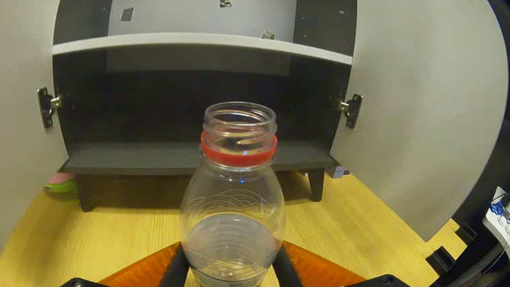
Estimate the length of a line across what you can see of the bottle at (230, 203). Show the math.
Real size ≈ 5.2 cm
Edge pixels: (181, 203), (283, 203)
Apparent size = 283 - 181 = 102 px
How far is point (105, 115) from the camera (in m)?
0.417
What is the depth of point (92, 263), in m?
0.218
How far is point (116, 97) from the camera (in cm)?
46.1
